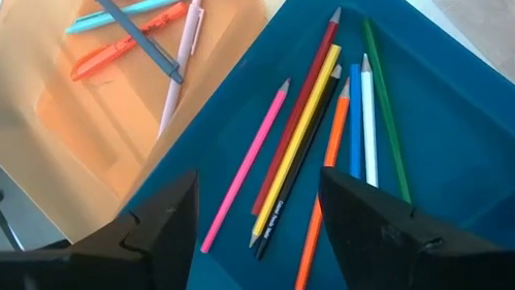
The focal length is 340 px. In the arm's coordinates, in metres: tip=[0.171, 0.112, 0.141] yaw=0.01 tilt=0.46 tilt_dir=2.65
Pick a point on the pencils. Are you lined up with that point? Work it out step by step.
Pencils: pixel (309, 137)
Going straight down, the gripper lands at: (321, 119)
Offset right in the picture ≈ -0.009 m
Offset up in the picture ≈ -0.014 m
Picture right, in the arm's axes = (cos(yaw), sin(yaw)) = (cos(0.01), sin(0.01)) = (1.000, 0.010)
Picture up, in the arm's axes = (-sin(yaw), cos(yaw)) = (-0.010, 1.000)
Move = offset right · picture right + offset up · picture up = -0.009 · (1.000, 0.010) + (-0.014) · (-0.010, 1.000) = (-0.009, -0.014) m
New position = tip + move = (0.171, 0.112) + (-0.009, -0.014) = (0.162, 0.098) m
Length of the move = √((-0.009)² + (-0.014)²) = 0.017 m
Lined up (within 0.02 m)? 0.017 < 0.02, so yes
